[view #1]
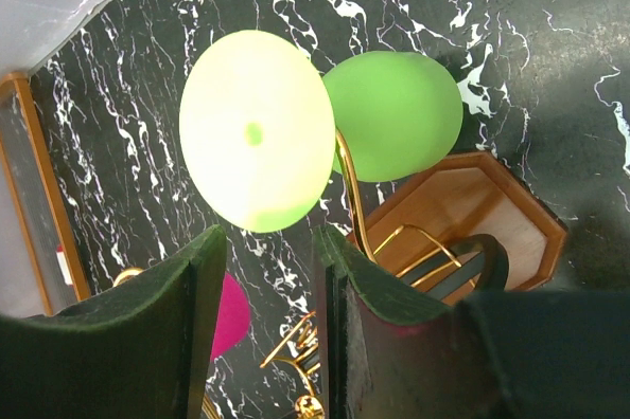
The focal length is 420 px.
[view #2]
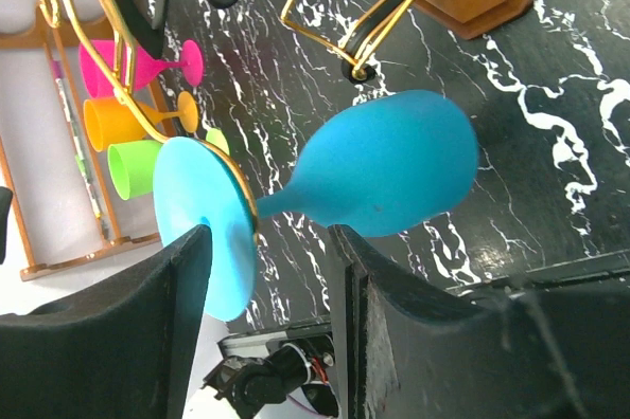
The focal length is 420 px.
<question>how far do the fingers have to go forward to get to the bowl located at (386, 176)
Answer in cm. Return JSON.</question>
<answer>{"result_cm": 4.4}</answer>
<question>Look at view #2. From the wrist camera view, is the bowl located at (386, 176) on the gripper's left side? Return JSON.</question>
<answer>{"result": false}</answer>
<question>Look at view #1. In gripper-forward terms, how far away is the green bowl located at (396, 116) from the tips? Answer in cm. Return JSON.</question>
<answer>{"result_cm": 8.9}</answer>
